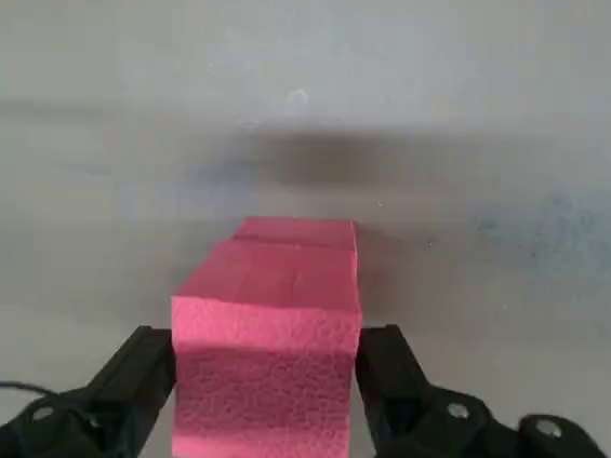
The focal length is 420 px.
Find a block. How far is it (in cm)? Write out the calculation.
Pixel: (267, 322)
Endpoints: (173, 337), (357, 337)
Apparent span = 357 - 173 = 184 px
Physical span ≈ 5.6 cm
Depth = focal length · physical span / apparent span = 420 · 5.6 / 184 = 12.8 cm
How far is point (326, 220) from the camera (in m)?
0.24
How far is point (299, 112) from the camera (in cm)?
23.2
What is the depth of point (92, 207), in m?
0.25
